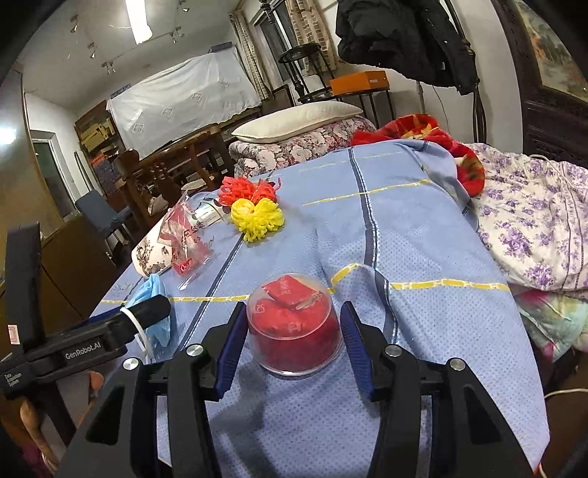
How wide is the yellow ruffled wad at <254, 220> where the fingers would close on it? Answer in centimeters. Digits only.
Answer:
4.7
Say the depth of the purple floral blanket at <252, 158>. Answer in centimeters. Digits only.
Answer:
101.1
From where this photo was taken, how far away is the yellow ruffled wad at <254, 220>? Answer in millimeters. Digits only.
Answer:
225
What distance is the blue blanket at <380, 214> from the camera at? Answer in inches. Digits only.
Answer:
7.8
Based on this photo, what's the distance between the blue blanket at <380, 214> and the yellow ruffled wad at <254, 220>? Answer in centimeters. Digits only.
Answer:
12.4
